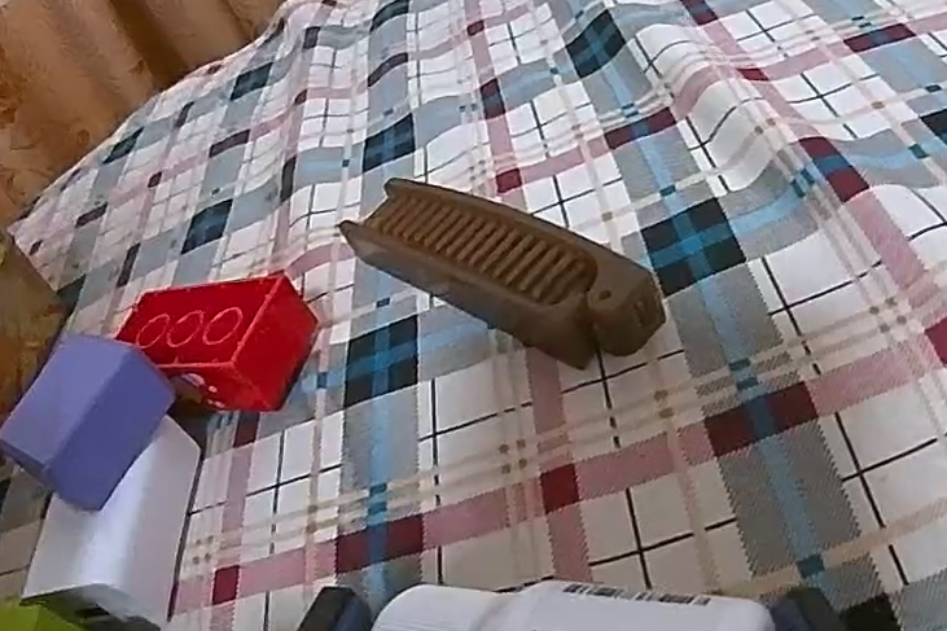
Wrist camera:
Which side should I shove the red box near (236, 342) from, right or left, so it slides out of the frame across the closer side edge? right
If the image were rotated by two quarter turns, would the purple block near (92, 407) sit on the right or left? right
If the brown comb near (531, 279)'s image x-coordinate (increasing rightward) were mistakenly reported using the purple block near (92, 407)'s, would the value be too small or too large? too small
